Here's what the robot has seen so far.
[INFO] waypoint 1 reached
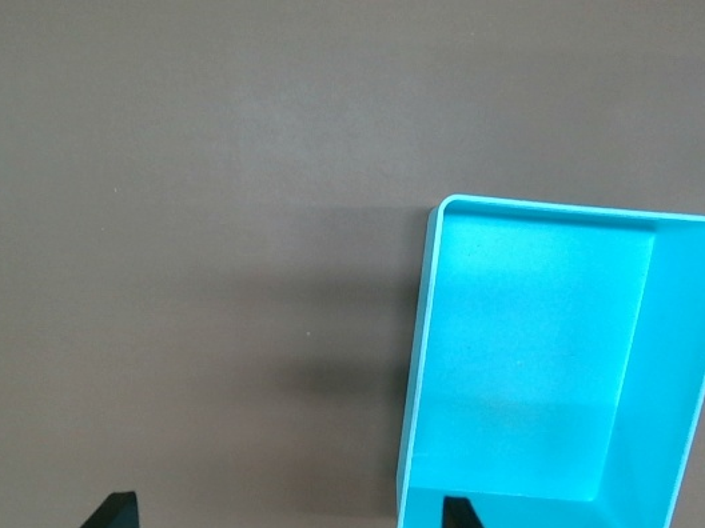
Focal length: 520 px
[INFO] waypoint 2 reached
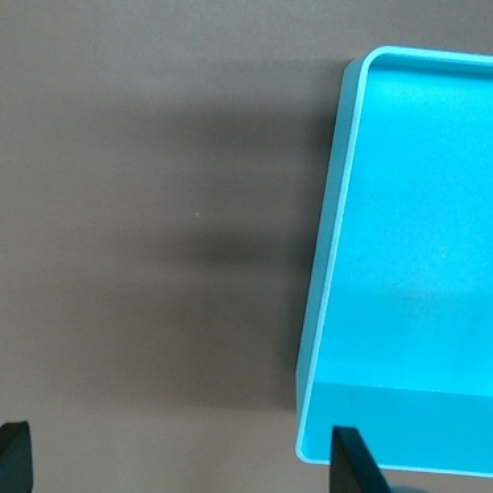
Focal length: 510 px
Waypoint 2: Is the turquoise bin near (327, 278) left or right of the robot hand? Pretty sure it's right.
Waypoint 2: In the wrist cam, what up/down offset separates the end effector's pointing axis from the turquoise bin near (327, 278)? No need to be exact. Roughly 19 mm up.
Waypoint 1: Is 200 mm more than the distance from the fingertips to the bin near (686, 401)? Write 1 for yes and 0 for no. 0
